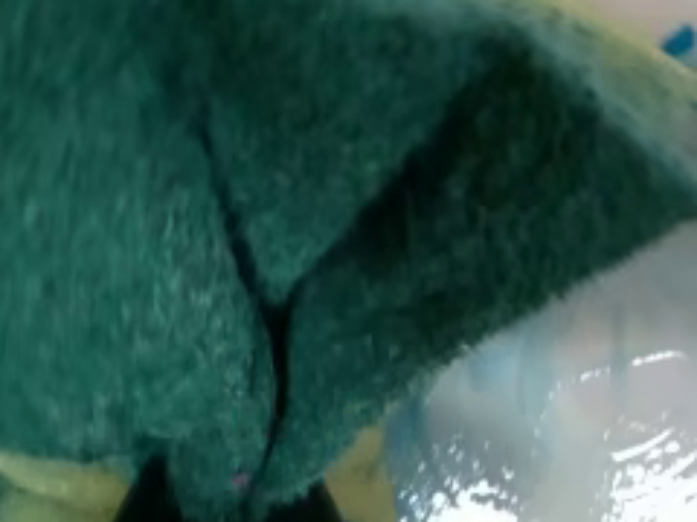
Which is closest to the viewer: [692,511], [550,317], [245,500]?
[245,500]

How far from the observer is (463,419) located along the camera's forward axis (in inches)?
5.41

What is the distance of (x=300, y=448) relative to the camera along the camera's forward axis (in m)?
0.093

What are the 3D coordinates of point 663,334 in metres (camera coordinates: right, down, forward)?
(0.045, 0.010, 0.143)

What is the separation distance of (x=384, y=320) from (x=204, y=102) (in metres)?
0.028

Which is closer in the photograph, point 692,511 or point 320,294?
point 320,294

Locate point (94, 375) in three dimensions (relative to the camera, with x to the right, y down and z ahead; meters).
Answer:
(-0.026, 0.012, 0.095)

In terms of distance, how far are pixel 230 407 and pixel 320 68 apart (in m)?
0.035

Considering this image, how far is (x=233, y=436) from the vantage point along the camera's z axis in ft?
0.304

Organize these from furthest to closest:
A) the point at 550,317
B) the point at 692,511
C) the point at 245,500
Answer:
the point at 692,511 → the point at 550,317 → the point at 245,500

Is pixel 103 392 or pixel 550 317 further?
pixel 550 317

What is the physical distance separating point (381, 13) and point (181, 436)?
0.153 ft

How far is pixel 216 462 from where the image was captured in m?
0.091

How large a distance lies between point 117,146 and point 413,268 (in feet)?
0.106

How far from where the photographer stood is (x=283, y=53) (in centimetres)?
9.1

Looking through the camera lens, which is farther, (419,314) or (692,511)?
(692,511)

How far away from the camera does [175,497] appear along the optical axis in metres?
0.087

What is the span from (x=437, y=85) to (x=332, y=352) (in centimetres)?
2.9

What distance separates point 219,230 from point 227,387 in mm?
15

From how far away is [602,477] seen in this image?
0.149 meters

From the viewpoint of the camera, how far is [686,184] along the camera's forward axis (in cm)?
13.4

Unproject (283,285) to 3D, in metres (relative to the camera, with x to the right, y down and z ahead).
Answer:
(-0.007, 0.002, 0.095)

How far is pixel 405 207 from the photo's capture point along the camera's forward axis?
0.097 m
